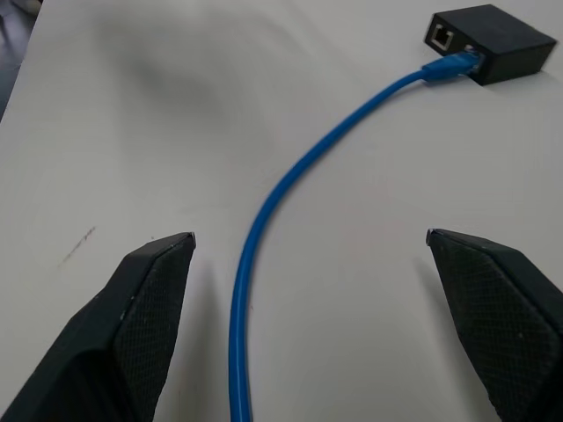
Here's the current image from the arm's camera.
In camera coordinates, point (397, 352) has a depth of 11 cm.
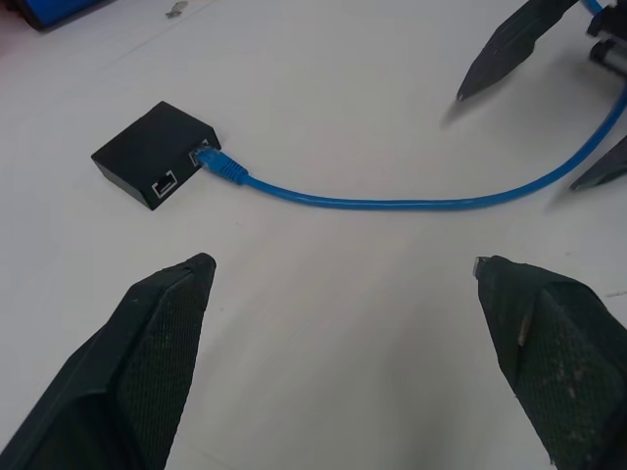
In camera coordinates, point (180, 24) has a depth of 31 cm.
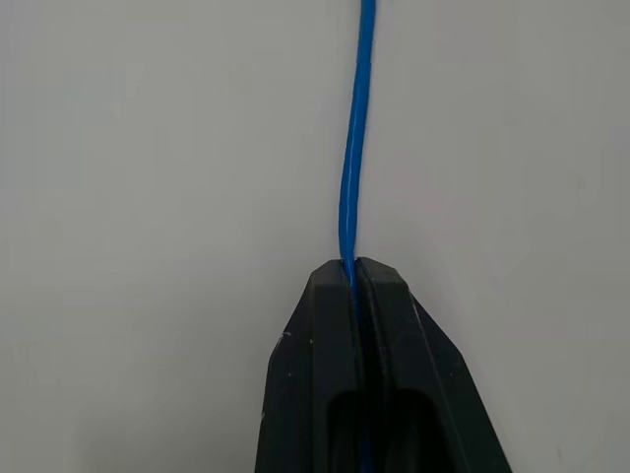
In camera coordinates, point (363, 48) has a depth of 12 cm.
